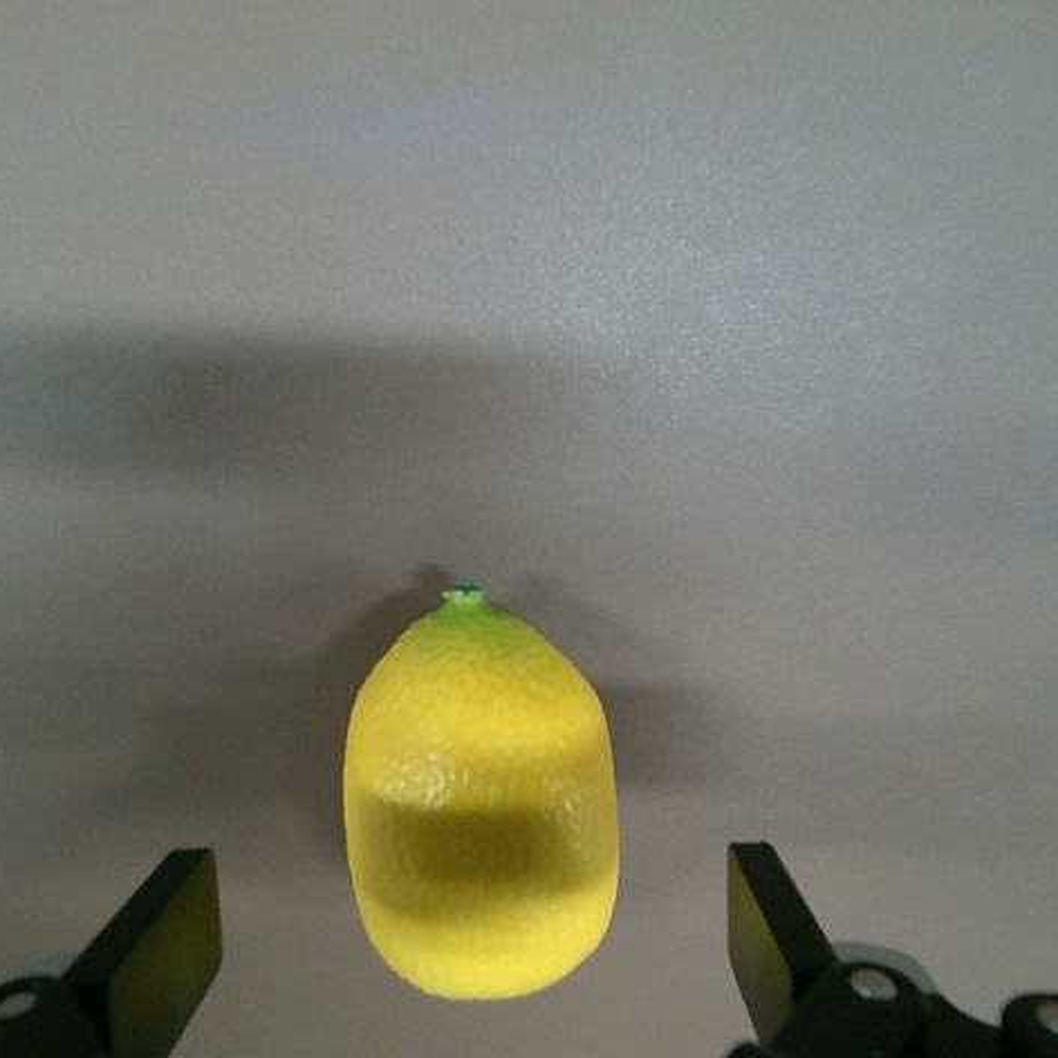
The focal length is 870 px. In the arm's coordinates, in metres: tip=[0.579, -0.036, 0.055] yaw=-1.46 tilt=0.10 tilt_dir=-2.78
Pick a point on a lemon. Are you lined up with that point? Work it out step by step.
Lemon: at (478, 785)
Where the gripper would land: (474, 852)
Error right in the picture ≈ 0.001 m
Error up in the picture ≈ 0.013 m
Picture right, in the arm's axes = (cos(yaw), sin(yaw)) = (cos(-1.46), sin(-1.46)) = (0.111, -0.994)
Picture up, in the arm's axes = (-sin(yaw), cos(yaw)) = (0.994, 0.111)
Move = error right × picture right + error up × picture up = 0.001 × (0.111, -0.994) + 0.013 × (0.994, 0.111) = (0.013, 0.000) m
Goal = tip + move = (0.579, -0.036) + (0.013, 0.000) = (0.592, -0.036) m
Length of the move = √(0.013² + 0.000²) = 0.013 m
Lined up (within 0.02 m)? 0.013 < 0.02, so yes
